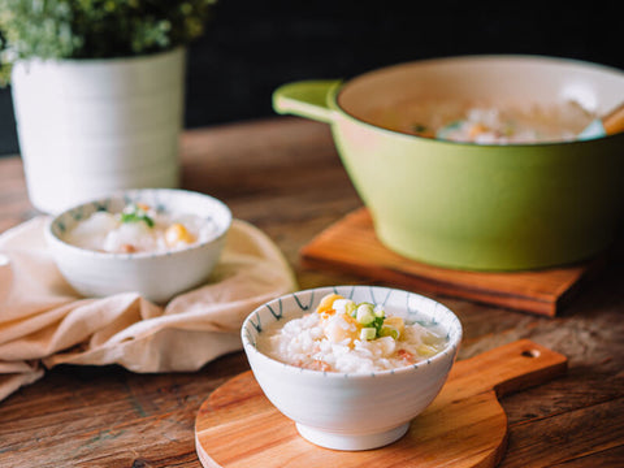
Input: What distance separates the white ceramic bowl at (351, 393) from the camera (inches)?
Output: 22.9 inches
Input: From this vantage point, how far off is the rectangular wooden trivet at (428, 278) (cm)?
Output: 78.3 centimetres
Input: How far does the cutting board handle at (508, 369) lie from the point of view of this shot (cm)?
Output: 67.6 centimetres
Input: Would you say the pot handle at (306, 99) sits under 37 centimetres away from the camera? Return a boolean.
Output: false
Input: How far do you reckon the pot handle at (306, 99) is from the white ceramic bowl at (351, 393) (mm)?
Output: 320 millimetres
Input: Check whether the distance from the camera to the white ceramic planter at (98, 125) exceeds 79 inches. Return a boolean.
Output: false
